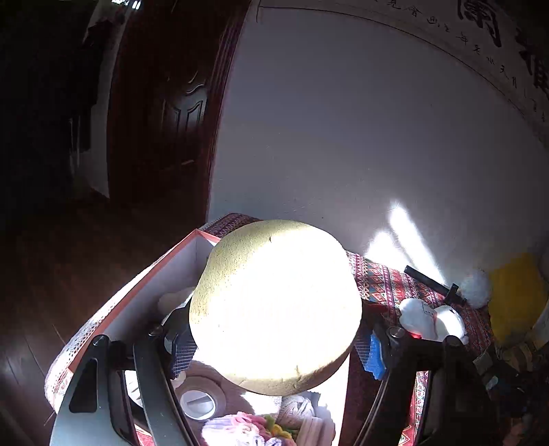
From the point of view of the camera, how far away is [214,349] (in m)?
0.07

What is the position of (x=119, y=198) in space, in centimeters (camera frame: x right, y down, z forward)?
(-111.1, -24.6, 121.6)

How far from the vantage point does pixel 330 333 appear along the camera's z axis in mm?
79

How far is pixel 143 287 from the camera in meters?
0.25

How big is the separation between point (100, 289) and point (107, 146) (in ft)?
2.88

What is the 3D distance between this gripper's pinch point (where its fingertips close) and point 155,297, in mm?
248

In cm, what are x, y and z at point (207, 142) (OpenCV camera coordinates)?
(-26.0, -35.3, 74.6)

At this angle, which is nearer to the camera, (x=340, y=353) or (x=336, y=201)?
(x=340, y=353)

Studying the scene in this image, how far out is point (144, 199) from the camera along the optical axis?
1.45 m

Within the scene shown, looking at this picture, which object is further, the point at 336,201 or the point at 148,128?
the point at 148,128

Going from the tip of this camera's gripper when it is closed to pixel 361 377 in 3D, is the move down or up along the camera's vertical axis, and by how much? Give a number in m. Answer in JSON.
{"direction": "down", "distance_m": 0.229}

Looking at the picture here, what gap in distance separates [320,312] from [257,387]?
1.70 inches

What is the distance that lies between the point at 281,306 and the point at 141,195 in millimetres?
1713

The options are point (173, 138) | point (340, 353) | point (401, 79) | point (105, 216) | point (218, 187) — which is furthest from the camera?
point (173, 138)

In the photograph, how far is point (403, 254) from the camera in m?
0.68

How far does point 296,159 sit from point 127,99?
1.15m

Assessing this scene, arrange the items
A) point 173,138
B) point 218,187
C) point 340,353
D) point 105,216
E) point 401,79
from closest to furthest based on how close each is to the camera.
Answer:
point 340,353 < point 401,79 < point 218,187 < point 105,216 < point 173,138

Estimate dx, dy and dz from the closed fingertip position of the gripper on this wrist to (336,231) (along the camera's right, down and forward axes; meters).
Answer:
(0.227, -0.039, 0.608)

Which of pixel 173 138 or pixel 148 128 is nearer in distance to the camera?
pixel 148 128

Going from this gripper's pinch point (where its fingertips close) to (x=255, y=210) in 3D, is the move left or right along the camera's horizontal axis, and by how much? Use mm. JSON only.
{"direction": "left", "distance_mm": 72}

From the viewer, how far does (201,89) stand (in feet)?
4.84

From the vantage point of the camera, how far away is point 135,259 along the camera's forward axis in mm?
960

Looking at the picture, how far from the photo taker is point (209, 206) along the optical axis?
2.877 ft

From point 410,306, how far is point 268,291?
18.63 inches

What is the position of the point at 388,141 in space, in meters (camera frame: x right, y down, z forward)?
(0.361, -0.287, 0.551)

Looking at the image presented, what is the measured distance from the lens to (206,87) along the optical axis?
1523 millimetres

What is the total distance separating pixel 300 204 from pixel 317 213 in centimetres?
6.9
